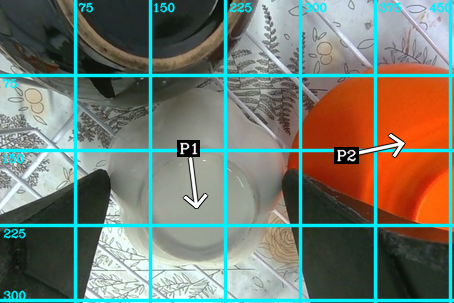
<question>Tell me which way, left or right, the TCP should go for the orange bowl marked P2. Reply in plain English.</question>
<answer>To line up with the orange bowl marked P2, the gripper must shift right.</answer>
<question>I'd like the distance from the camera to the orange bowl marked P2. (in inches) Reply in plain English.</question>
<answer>The orange bowl marked P2 sits 4.7 in from the camera.</answer>
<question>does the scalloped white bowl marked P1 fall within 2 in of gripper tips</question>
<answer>yes</answer>
